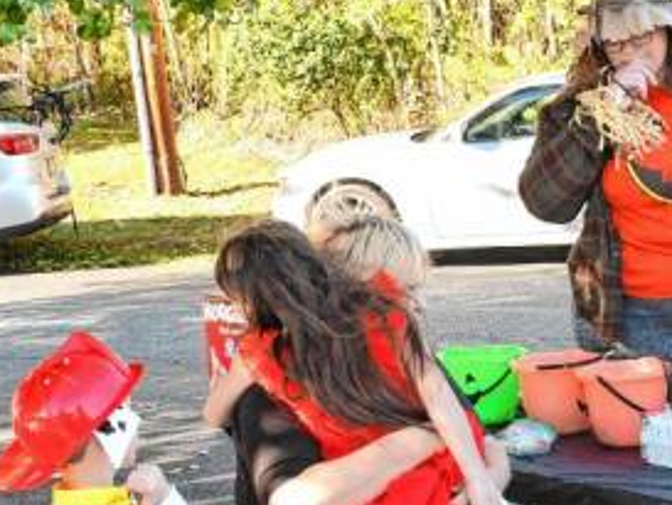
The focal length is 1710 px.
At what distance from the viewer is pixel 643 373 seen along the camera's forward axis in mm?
3606

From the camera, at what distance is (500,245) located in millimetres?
12773

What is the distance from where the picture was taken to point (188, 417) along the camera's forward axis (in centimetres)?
848

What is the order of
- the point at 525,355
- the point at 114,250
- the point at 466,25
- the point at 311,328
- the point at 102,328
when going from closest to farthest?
the point at 311,328 < the point at 525,355 < the point at 102,328 < the point at 114,250 < the point at 466,25

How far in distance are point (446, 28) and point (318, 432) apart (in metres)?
16.9

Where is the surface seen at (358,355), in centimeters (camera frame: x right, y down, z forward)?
(4, 20, 325)

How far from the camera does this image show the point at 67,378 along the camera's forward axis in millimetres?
3273

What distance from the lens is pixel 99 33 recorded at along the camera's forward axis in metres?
5.59

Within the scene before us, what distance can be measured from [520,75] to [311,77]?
262cm

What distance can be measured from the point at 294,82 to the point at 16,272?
6585 millimetres

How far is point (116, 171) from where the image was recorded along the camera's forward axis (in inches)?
786

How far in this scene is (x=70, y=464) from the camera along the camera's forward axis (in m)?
3.29

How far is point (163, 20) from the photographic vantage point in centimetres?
1926

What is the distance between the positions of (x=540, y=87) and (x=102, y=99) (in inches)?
527

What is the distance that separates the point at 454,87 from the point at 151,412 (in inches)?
461

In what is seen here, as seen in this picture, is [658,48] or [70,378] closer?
[70,378]

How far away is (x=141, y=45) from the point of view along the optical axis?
1759 cm

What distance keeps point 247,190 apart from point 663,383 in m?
14.9

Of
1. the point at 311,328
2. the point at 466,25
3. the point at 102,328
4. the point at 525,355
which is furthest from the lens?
the point at 466,25

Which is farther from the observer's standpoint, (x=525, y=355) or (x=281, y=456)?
(x=525, y=355)

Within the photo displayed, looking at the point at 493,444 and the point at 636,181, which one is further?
the point at 636,181

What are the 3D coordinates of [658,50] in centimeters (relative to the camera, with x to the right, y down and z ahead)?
(76, -48, 402)

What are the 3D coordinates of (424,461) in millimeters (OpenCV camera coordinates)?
(168, 400, 3250)
